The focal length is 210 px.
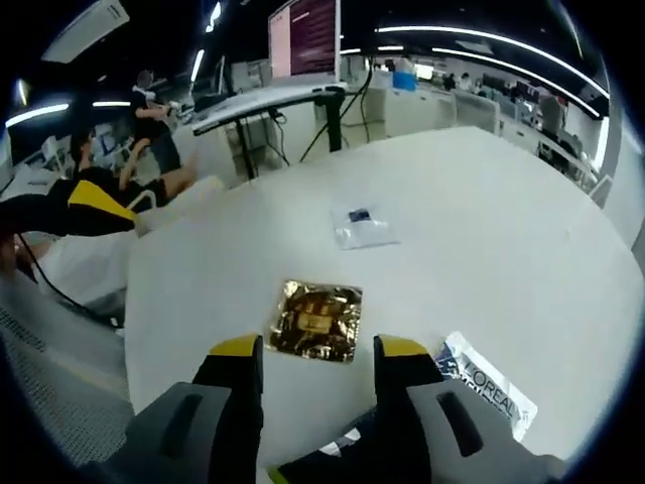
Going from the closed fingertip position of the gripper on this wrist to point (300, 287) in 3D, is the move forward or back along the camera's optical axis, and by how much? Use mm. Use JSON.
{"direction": "forward", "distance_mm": 46}

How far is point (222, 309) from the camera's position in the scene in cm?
16.3

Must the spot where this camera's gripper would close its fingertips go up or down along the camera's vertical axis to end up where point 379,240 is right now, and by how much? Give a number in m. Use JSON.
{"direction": "up", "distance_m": 0.059}

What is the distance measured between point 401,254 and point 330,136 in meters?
0.46

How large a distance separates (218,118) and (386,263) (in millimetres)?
284

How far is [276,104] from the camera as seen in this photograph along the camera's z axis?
270 mm

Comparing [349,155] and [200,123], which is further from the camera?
[349,155]

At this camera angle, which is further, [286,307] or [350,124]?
[350,124]

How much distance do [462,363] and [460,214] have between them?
0.18 m

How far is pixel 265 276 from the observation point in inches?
7.31

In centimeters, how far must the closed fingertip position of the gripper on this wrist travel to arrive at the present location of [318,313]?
3.0

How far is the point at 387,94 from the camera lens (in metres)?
2.12

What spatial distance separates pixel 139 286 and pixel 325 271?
0.22 metres

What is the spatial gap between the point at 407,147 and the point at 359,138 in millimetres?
2496

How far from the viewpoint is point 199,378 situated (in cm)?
6.2

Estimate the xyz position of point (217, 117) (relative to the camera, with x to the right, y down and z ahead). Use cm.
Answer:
(-14.3, -17.7, 23.7)

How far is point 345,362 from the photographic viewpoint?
0.412 ft

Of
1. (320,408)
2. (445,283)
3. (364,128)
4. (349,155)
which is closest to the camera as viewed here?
(320,408)

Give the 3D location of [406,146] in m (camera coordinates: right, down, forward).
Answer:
(0.189, -0.209, 0.399)

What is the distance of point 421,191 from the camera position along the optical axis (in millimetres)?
266

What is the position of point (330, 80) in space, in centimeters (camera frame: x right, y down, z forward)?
(1.9, -27.8, 28.6)

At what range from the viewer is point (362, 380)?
0.377ft

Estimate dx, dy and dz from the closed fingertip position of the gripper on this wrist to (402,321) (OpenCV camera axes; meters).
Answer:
(0.050, 0.002, 0.014)

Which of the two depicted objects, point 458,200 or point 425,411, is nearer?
point 425,411

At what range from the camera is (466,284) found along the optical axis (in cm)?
15.4

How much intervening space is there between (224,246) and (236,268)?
0.04 meters

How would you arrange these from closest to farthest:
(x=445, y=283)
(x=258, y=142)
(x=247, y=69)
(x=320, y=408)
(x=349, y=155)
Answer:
(x=320, y=408) → (x=445, y=283) → (x=349, y=155) → (x=258, y=142) → (x=247, y=69)
